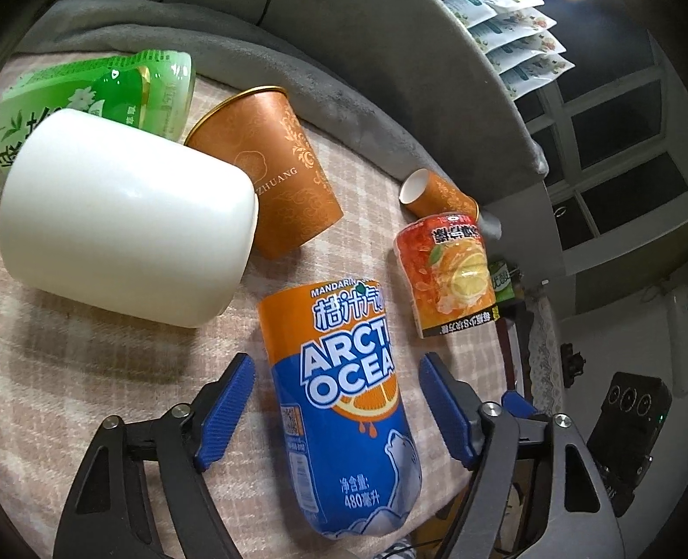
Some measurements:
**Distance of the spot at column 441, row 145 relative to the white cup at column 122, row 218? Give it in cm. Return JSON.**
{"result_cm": 37.8}

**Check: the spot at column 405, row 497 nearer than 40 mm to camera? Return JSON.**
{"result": false}

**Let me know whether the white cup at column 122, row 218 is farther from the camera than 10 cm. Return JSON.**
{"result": false}

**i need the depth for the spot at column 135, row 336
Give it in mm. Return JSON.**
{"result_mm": 95}

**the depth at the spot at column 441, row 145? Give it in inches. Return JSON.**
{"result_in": 12.8}

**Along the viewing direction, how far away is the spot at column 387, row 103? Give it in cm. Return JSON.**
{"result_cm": 26.4}

